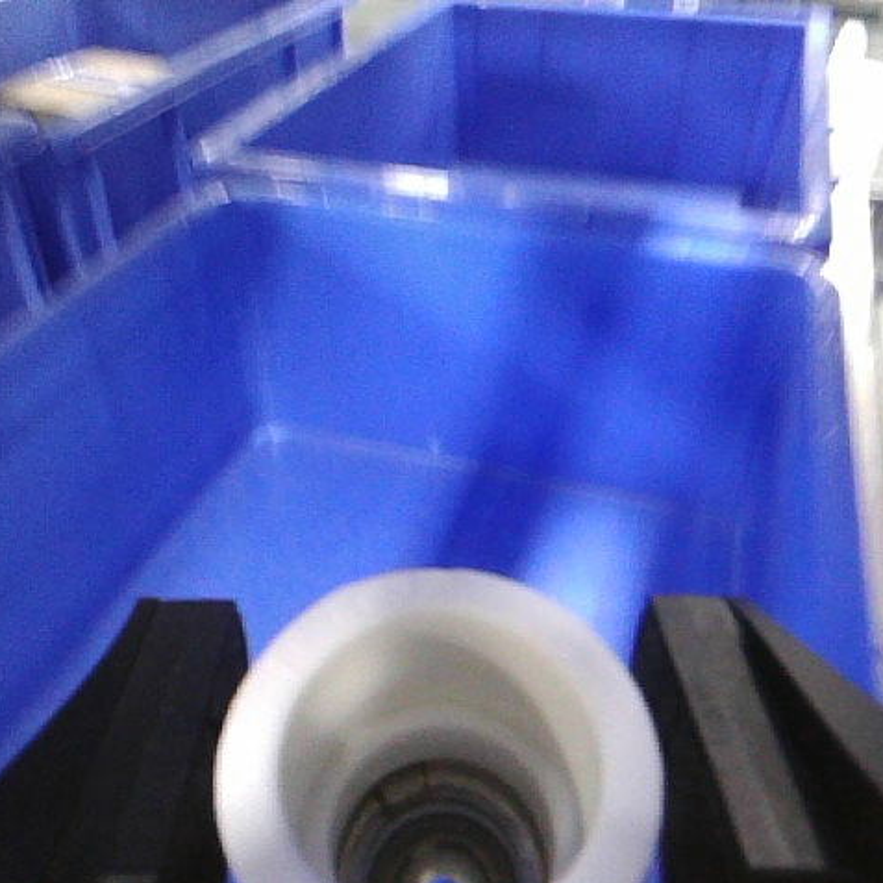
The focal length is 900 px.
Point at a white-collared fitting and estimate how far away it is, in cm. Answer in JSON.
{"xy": [439, 743], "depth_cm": 11.4}
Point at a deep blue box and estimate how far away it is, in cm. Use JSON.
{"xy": [67, 482], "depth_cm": 38.8}
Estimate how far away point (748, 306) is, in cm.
42.0
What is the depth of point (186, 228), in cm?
43.7
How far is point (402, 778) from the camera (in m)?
0.112
